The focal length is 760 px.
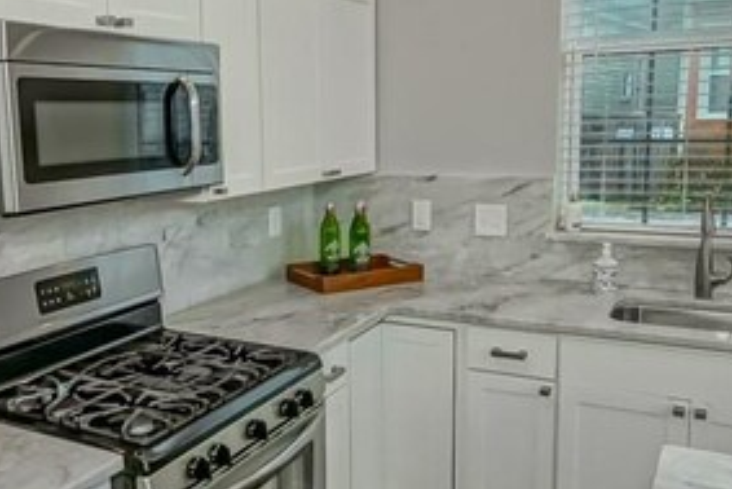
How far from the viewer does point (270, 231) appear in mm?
3096

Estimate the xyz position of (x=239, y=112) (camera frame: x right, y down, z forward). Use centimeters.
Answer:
(-41, -43, 243)

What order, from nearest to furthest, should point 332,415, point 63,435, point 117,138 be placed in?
point 63,435 < point 117,138 < point 332,415

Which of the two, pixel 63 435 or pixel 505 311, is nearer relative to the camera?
pixel 63 435

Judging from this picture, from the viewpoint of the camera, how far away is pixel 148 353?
2.14 m

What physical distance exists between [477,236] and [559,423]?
0.90 m

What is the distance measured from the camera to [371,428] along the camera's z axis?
2.74 meters

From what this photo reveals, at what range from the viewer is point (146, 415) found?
5.51ft

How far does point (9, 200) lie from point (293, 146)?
1.24m

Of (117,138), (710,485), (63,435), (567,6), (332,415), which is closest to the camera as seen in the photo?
(710,485)

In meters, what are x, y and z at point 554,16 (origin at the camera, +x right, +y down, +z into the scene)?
(0.74, -0.90, 3.01)

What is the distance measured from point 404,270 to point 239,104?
40.8 inches

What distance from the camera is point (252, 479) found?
182cm

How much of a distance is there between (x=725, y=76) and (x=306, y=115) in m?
1.55

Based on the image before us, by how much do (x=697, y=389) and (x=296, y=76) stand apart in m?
1.68

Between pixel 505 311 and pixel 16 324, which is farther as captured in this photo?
pixel 505 311

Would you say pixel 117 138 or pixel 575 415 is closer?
pixel 117 138

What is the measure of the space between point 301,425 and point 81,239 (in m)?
0.83

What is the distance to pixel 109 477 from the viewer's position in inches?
59.0

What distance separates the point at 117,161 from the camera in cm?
190

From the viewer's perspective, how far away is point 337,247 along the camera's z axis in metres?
3.13

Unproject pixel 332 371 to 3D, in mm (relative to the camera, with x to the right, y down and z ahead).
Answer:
(-109, 391, 2391)

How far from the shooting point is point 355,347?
2.57 m
